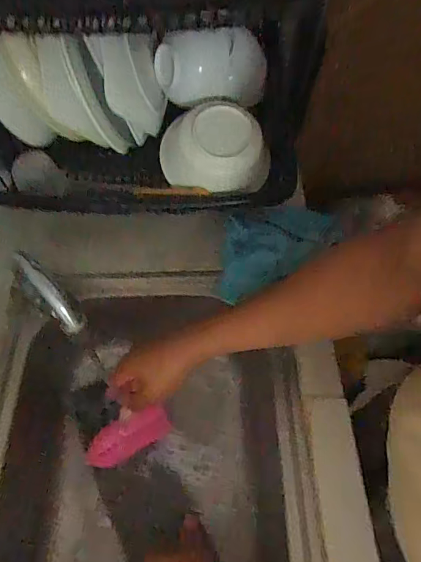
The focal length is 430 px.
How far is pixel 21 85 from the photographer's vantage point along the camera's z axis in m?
0.473

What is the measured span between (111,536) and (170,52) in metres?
0.675

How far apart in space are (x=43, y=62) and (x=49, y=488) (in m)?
0.597

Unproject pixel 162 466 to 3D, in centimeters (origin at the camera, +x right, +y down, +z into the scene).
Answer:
(-7.8, 28.3, 66.8)

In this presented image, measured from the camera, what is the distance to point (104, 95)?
20.26 inches

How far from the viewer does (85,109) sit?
0.517 m

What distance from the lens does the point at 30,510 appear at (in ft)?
2.056

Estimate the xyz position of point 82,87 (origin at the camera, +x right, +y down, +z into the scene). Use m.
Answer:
(-0.156, -0.233, 0.495)

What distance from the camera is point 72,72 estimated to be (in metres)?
0.479

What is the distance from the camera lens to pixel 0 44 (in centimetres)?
43.2

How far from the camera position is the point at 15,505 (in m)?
0.622

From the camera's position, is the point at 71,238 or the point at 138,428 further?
the point at 138,428

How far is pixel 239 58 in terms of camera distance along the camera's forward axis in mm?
585

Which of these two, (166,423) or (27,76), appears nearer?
(27,76)

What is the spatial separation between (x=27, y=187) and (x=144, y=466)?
448mm

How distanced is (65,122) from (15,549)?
589 millimetres

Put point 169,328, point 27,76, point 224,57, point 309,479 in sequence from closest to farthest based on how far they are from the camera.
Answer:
point 27,76 < point 309,479 < point 224,57 < point 169,328

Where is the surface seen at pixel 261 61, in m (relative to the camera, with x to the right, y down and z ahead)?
(0.068, -0.308, 0.599)

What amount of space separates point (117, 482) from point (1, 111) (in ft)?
1.794

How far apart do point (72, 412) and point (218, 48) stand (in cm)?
58.8

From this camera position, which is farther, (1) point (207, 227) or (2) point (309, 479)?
(1) point (207, 227)

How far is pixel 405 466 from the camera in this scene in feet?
1.184

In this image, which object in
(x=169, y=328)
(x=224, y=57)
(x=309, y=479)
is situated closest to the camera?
(x=309, y=479)
